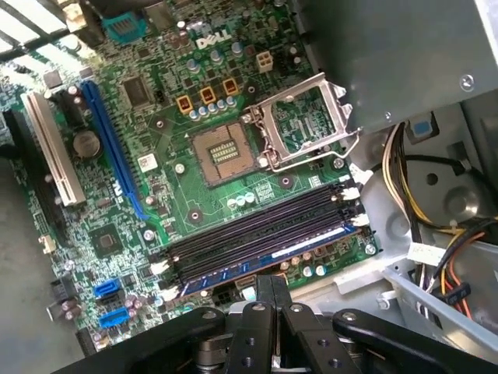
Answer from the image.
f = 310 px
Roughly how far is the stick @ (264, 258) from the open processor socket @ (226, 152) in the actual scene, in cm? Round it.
8 centimetres
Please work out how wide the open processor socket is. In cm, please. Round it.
4 centimetres
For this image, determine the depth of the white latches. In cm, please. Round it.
22 centimetres
